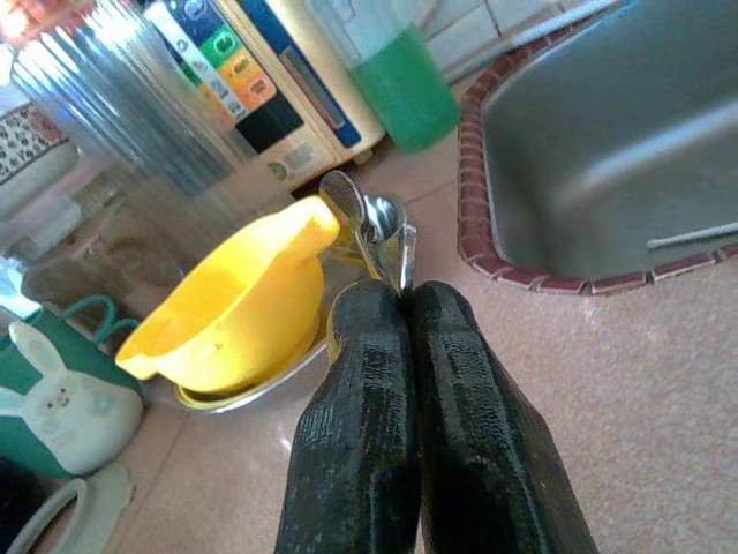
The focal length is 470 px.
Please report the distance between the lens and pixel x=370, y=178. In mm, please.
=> about 375 mm
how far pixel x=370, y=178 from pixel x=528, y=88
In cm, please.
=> about 15.8 cm
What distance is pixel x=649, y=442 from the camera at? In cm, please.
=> about 12.0 cm
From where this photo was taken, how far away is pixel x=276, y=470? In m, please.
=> about 0.200 m
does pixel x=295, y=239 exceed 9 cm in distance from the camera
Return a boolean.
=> true
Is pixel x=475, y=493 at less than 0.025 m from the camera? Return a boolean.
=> false
